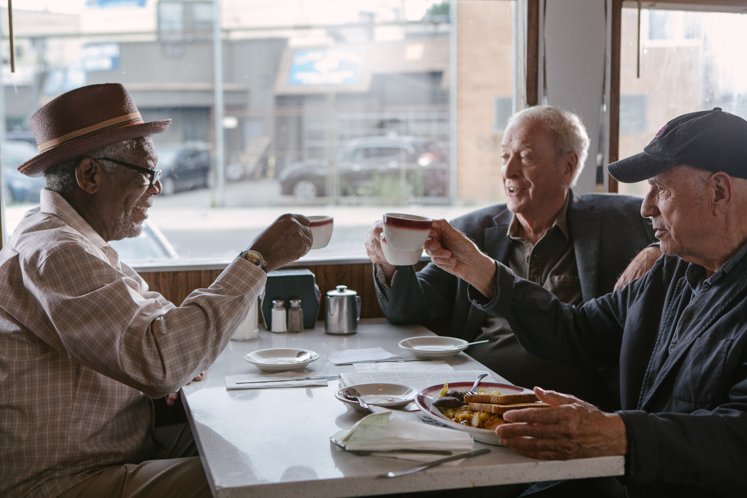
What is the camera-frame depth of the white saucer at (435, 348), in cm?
209.0
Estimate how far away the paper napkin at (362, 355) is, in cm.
204.3
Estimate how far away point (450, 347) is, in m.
2.047
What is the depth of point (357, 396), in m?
1.551
